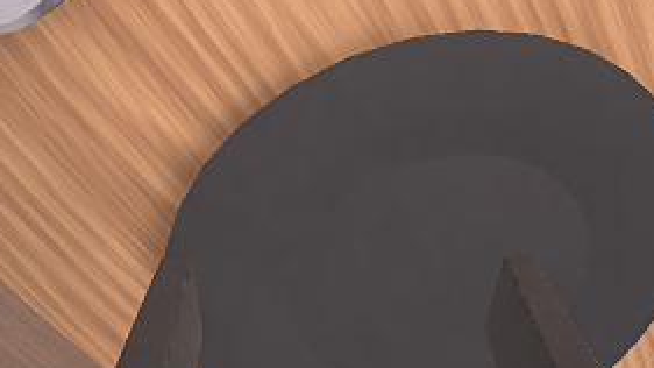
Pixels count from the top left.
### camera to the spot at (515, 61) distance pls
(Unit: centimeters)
19.2

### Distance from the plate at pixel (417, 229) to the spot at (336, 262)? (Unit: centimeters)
4.0

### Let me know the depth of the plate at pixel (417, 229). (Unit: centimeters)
24.3

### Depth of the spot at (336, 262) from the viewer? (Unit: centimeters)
25.0

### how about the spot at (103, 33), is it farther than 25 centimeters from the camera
No

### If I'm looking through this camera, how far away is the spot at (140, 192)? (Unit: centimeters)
23.0

